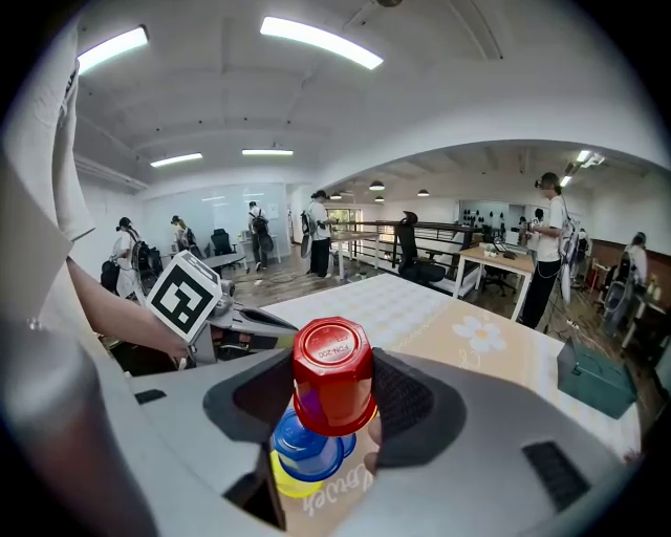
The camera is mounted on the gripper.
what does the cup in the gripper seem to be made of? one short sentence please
it seems to be made of shiny plastic.
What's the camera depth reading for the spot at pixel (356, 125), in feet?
About 8.4 feet.
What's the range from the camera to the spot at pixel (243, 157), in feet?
About 10.3 feet.
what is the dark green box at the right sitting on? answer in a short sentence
the dark green box is on the table with the flower-patterned cover.
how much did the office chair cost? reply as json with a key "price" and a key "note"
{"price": null, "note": "can't tell the price from the photo"}
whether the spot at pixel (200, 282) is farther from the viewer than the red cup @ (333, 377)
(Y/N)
Y.
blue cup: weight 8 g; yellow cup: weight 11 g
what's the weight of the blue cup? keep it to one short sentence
the blue cup weighs 8 g.
